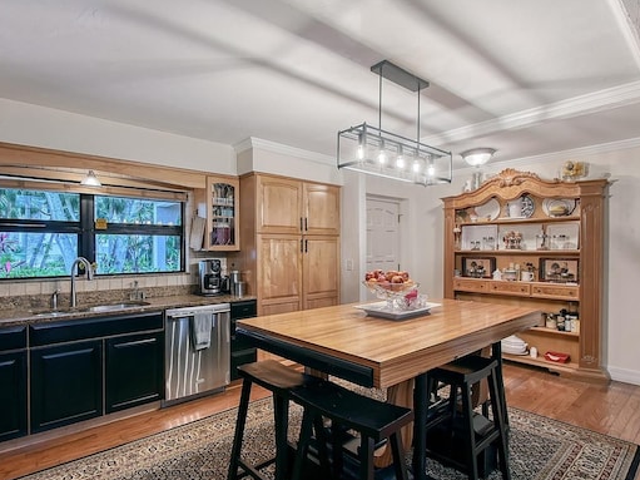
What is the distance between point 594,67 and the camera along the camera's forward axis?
2.43 meters

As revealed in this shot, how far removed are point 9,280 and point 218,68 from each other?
7.71ft

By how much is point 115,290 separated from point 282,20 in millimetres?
2721

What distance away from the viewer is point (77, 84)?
2.39m

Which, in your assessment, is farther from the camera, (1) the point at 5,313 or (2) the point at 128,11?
(1) the point at 5,313

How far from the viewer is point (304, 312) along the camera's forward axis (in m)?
2.47

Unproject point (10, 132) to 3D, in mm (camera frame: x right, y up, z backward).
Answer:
(-2268, 789, -2594)

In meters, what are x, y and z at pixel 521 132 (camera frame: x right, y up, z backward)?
(1.78, 0.96, -3.52)

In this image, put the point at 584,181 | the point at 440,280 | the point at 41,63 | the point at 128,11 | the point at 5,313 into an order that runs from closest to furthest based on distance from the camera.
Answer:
the point at 128,11 < the point at 41,63 < the point at 5,313 < the point at 584,181 < the point at 440,280

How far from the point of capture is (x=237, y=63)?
7.22 feet

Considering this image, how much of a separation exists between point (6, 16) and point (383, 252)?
15.0ft

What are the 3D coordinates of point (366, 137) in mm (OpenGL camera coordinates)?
(264, 603, -2253)

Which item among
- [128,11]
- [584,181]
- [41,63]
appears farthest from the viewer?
[584,181]

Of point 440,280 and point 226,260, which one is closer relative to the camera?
point 226,260

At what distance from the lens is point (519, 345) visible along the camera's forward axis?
441cm

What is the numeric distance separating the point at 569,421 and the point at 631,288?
5.58 ft

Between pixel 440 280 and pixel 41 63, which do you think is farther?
pixel 440 280

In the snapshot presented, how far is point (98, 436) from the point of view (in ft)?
8.47

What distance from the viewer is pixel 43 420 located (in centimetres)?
243

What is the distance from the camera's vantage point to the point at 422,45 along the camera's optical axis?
211cm

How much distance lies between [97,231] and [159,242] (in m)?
0.59

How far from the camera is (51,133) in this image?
2774 mm

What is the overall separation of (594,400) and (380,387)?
3.09 metres
